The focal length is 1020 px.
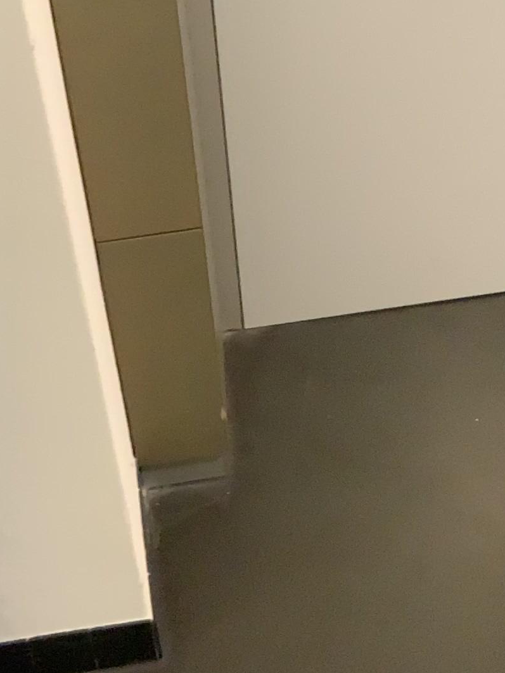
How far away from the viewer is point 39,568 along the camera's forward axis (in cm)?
155

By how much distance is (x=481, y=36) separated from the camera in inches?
81.6

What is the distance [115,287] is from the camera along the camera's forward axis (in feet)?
5.63

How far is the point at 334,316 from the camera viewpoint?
2423 mm

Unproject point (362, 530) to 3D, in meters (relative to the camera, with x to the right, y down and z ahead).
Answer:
(0.20, 0.36, 1.89)

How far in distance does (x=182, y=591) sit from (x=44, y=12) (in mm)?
1050

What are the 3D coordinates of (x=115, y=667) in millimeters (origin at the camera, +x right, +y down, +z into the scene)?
(-223, 539, 1667)

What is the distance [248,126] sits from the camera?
2.12 meters

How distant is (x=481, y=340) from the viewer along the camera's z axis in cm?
233

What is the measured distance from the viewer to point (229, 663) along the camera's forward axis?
5.49 ft

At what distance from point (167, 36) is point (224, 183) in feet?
2.34

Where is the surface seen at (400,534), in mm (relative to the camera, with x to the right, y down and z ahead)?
(270, 361, 1871)

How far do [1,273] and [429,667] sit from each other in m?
0.93

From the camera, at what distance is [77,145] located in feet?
5.11

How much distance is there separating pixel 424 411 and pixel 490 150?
0.60 m

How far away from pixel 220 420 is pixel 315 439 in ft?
0.72

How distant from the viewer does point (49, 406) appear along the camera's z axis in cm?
137
